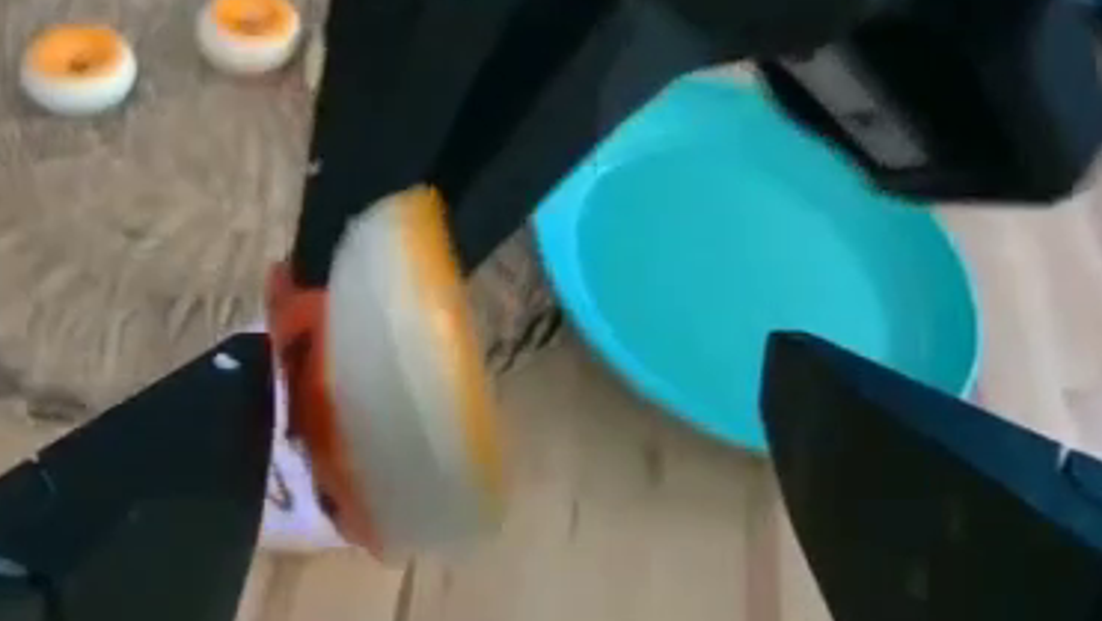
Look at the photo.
Q1. To put the small donut located at (81, 60) where the light-blue plate located at (723, 239) is, should it go right or left in the photo?
A1. right

Q2. Up or down: where is the small donut located at (81, 60) in the image relative to the light-blue plate located at (723, 239)?
A2. up

Q3. Is the small donut located at (81, 60) narrower than a width of 0.03 metres?
A3. No.

